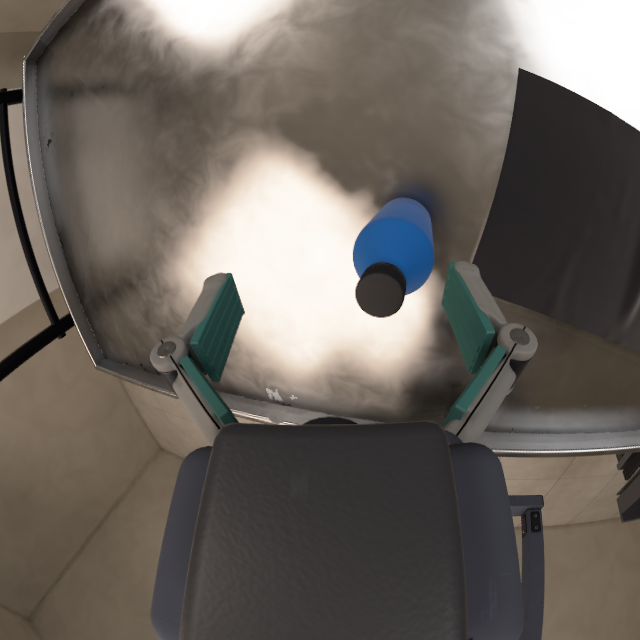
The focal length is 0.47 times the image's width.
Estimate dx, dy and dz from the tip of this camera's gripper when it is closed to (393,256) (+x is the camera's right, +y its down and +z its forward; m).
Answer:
(0.040, -0.027, 0.061)

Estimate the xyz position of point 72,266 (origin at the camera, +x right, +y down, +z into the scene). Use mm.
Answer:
(-723, -156, 662)

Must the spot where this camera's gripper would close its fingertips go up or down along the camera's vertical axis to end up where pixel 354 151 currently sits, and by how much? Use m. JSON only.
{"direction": "up", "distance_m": 0.191}

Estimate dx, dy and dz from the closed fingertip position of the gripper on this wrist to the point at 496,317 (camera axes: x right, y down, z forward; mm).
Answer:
(53, 15, -42)

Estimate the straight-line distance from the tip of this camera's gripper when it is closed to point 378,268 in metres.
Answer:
0.049

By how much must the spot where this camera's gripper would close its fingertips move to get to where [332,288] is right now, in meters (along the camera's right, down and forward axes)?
(0.009, -0.030, 0.298)

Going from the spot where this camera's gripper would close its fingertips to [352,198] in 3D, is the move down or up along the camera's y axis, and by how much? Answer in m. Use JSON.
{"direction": "up", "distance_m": 0.139}

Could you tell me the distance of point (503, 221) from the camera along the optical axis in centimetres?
30.6

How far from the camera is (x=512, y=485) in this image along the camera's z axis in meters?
1.675

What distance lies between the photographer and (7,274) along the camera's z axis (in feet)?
3.686

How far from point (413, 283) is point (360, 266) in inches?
1.64

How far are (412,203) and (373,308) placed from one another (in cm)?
18.3

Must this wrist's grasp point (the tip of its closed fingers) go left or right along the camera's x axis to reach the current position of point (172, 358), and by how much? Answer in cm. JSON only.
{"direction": "left", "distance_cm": 6.0}

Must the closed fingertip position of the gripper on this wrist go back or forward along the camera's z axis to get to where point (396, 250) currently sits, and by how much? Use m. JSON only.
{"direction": "forward", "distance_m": 0.064}

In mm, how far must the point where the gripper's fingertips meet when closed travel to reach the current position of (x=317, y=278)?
301

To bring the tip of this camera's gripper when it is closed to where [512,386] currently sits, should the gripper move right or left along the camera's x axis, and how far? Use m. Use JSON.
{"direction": "right", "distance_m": 0.062}

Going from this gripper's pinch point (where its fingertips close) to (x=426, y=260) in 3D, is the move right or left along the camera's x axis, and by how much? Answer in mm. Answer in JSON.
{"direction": "right", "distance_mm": 70}

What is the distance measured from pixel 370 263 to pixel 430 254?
0.052 m

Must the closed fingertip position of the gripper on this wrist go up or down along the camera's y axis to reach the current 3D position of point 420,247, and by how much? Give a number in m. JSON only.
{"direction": "up", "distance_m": 0.038}

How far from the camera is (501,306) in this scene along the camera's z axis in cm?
35.8
